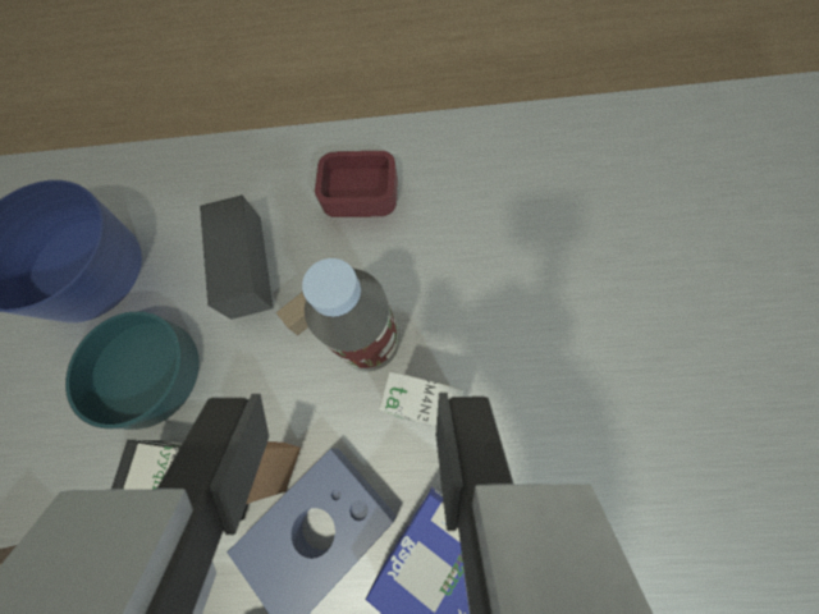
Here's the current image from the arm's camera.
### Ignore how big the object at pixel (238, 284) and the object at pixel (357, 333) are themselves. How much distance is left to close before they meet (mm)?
64 millimeters.

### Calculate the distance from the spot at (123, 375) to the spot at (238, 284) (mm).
130 millimeters.

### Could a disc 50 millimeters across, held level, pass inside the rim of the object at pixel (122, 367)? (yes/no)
Yes.

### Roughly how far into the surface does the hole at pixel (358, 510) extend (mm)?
4 millimeters.

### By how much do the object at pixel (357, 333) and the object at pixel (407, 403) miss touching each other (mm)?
20 millimeters.

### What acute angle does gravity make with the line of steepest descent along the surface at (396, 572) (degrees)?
90 degrees.

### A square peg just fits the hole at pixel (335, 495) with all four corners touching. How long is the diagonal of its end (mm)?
7 millimeters.

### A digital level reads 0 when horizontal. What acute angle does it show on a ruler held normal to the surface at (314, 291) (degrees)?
90 degrees.

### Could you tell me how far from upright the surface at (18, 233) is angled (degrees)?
8 degrees.

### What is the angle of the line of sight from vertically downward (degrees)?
19 degrees.

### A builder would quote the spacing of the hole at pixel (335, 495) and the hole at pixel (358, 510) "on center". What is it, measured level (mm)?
19 millimeters.

